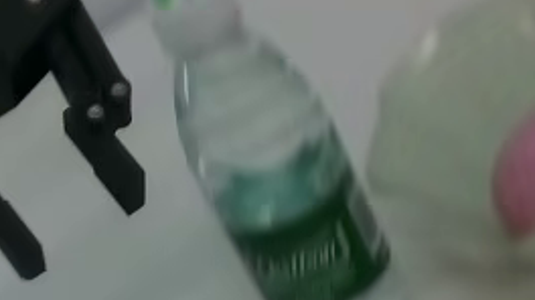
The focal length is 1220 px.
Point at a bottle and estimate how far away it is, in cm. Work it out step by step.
Pixel: (260, 138)
Edges: (206, 192), (334, 127)
Span in the image = sqrt((334 - 206)^2 + (192 - 127)^2) = 144 px
Actual span: about 5.7 cm
Depth = focal length * actual span / span in the image = 1220 * 5.7 / 144 = 48.3 cm
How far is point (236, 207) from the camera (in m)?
0.49
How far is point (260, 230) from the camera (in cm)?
48.8
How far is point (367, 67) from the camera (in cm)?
70.7
